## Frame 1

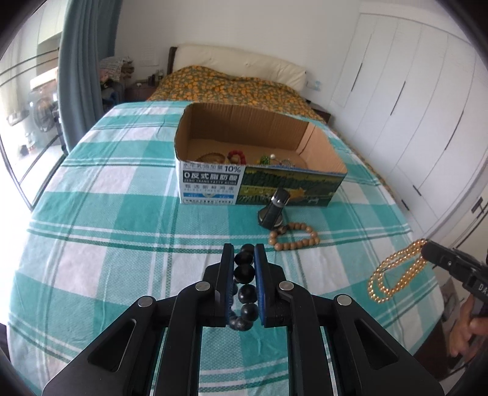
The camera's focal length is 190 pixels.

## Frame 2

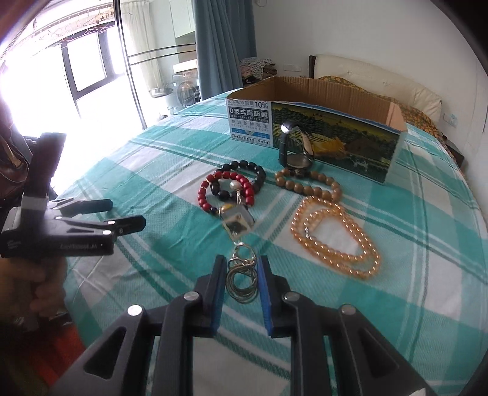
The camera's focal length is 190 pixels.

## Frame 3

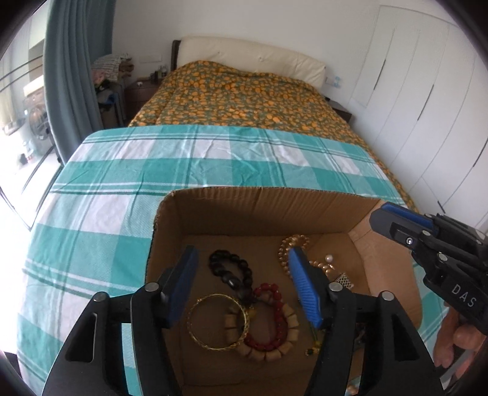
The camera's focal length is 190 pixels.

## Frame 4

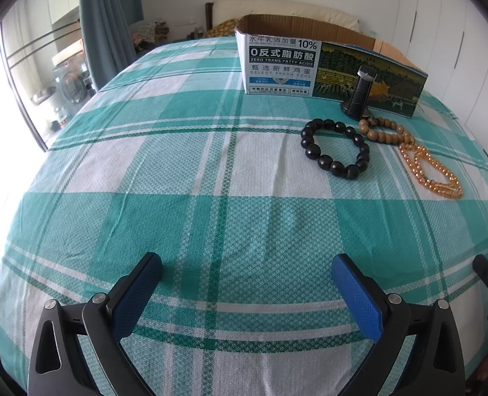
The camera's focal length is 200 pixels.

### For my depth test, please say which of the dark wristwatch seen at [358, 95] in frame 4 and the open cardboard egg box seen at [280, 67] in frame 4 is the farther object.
the open cardboard egg box

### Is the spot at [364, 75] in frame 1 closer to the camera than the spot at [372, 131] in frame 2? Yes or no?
no

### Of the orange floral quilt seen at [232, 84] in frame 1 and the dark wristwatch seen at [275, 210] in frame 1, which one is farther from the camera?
the orange floral quilt

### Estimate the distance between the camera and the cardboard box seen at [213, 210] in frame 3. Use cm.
20.3 cm

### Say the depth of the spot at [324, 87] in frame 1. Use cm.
229.7 cm

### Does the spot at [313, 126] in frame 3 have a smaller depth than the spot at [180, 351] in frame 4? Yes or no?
no

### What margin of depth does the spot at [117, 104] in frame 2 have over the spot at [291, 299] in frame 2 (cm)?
212.3 cm

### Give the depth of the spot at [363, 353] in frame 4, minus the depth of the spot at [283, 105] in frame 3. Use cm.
-140.0 cm

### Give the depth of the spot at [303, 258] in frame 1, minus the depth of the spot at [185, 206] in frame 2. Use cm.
4.0 cm

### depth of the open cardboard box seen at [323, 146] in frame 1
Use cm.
37.8 cm

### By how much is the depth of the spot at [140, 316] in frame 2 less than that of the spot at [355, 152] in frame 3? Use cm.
45.9 cm

